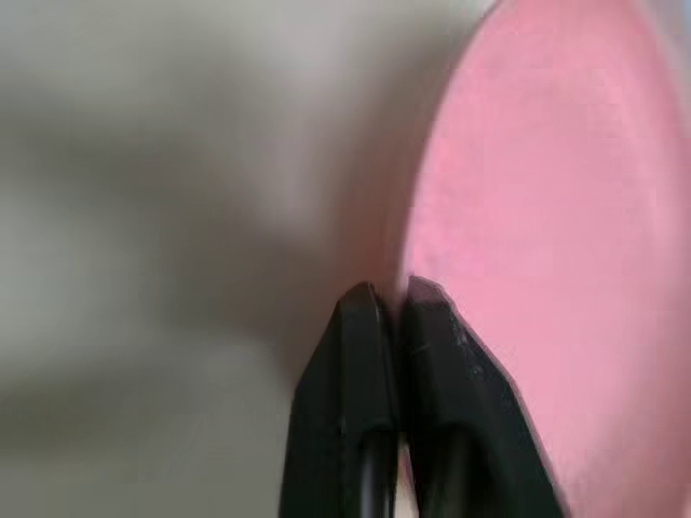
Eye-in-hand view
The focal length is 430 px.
<question>What's the range from the camera to the spot at pixel (484, 244)?</question>
<answer>around 12.5 centimeters</answer>
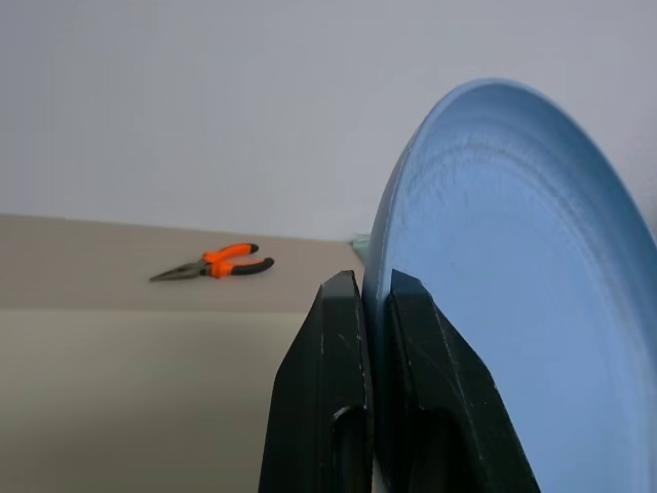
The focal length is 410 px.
<question>What's the range from the camera to the spot at pixel (431, 340)?</question>
<answer>around 6.9 centimeters</answer>
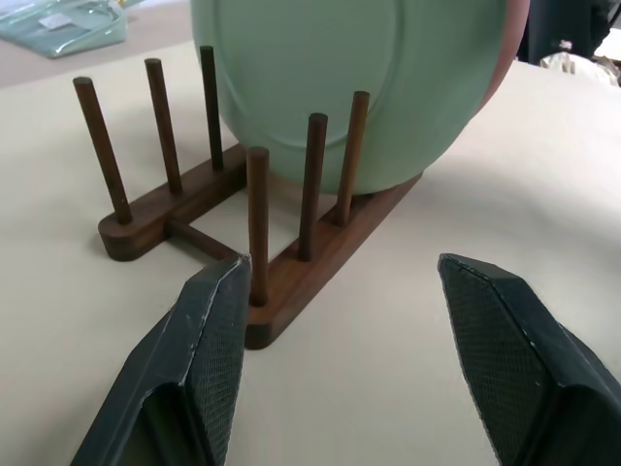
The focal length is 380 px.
<question>What's the range from the camera to the spot at pixel (78, 39)?</question>
<answer>around 45.5 centimeters</answer>
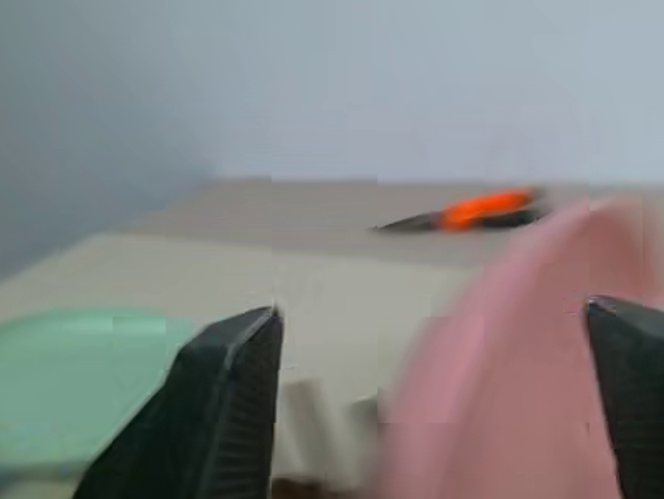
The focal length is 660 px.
<question>What's the range from the camera to the spot at pixel (105, 494)?</question>
<answer>around 6.2 centimeters</answer>
